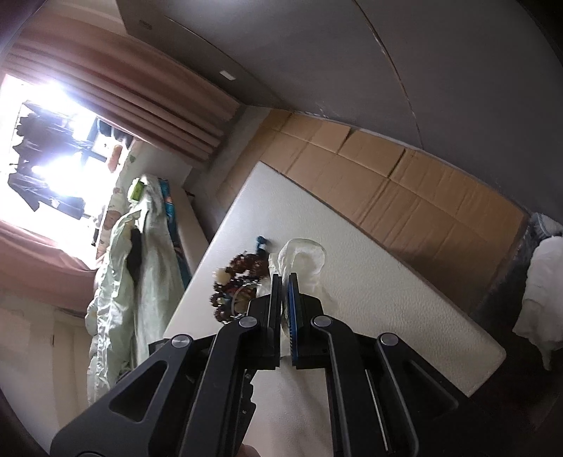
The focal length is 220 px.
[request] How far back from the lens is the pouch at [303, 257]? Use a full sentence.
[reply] The camera sees the pouch at [303, 257] at a depth of 15.8 cm.
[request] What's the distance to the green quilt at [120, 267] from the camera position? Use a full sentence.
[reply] In camera coordinates, the green quilt at [120, 267] has a depth of 67.3 cm.
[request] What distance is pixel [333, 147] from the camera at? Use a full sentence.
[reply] From the viewpoint of this photo, pixel [333, 147] is 83.4 cm away.
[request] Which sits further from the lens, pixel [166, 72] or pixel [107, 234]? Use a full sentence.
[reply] For pixel [107, 234] versus pixel [166, 72], the deeper object is pixel [107, 234].
